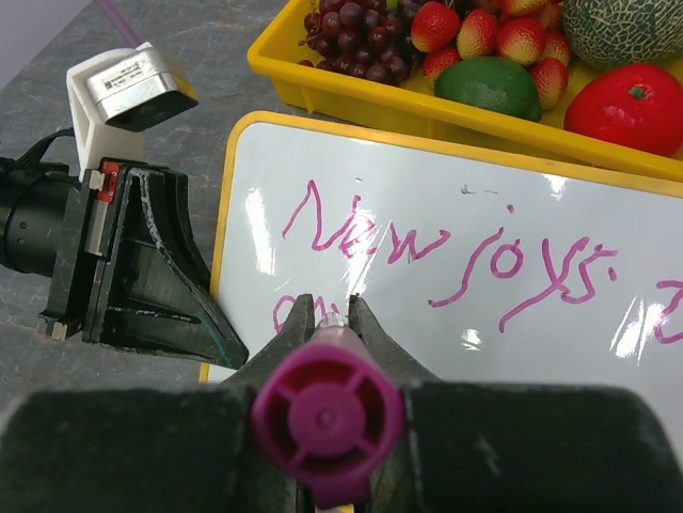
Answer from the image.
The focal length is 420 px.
Q: I need to know which of pixel (575, 128) and pixel (106, 141) is farther from the camera.
A: pixel (575, 128)
Q: Work out how far pixel (49, 257) is from pixel (104, 120).
A: around 7.9 cm
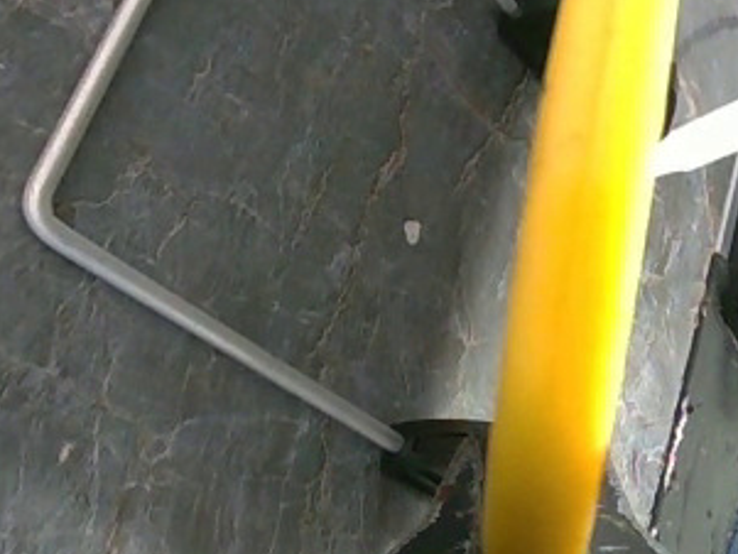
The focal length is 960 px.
Q: I need to know which of pixel (373, 447) and pixel (643, 354) is farther from the camera.
A: pixel (643, 354)
Q: Work out how far pixel (288, 236) is from pixel (373, 447).
A: around 5.6 cm
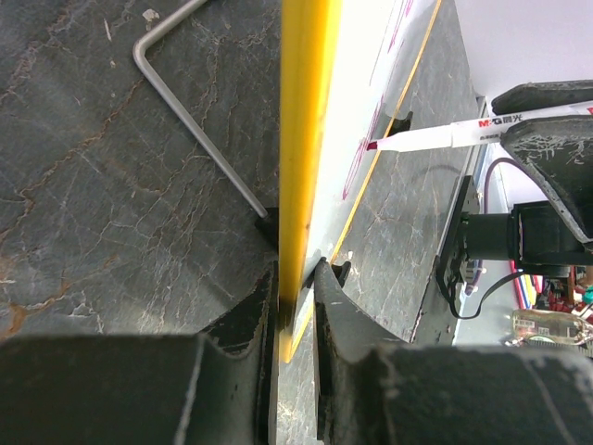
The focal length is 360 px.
Q: I need to know which of pixel (324, 297) and pixel (74, 279) is farther from the camera.
A: pixel (74, 279)
Q: Work out how far pixel (92, 316) is from pixel (402, 186).
A: around 30.4 cm
